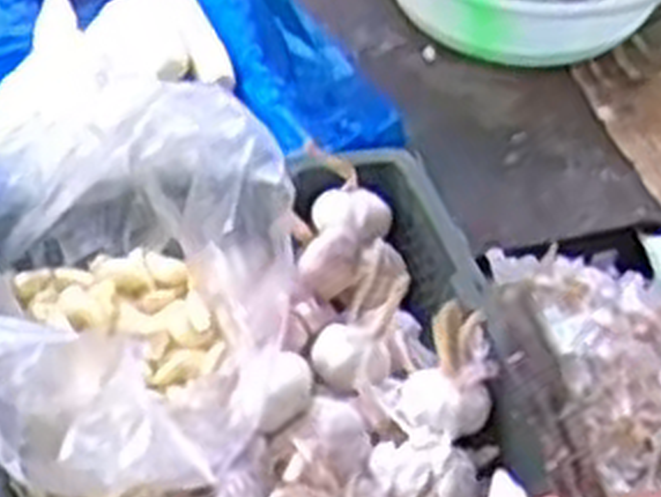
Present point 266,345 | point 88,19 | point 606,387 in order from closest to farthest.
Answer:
point 266,345
point 606,387
point 88,19

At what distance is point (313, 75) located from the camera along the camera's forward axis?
1.418 m

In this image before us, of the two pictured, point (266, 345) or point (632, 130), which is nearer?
point (266, 345)

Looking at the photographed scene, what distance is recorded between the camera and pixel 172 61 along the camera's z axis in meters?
1.342

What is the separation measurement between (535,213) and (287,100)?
0.273 metres

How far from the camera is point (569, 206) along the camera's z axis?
53.43 inches

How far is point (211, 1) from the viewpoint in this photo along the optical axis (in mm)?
1442

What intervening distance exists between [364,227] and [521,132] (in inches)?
20.17

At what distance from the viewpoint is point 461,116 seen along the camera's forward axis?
1.365 m

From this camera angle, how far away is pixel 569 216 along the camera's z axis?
1350mm

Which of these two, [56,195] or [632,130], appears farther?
[632,130]

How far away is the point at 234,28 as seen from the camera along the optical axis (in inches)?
55.41

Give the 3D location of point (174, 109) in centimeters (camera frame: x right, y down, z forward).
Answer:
(-9.8, -8.7, 83.5)

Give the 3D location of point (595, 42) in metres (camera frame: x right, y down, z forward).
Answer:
(0.285, -0.222, 1.462)

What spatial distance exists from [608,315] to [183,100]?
1.101 ft

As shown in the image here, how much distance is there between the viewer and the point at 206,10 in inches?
56.10

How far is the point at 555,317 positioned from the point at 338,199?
0.576 feet

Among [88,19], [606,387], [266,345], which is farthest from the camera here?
[88,19]

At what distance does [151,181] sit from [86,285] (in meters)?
0.091

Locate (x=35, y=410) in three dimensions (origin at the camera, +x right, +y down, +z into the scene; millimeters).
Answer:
(-167, 92, 750)

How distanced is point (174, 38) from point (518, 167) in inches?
14.88

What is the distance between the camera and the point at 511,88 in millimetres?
1435

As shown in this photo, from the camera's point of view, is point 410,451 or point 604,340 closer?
point 410,451
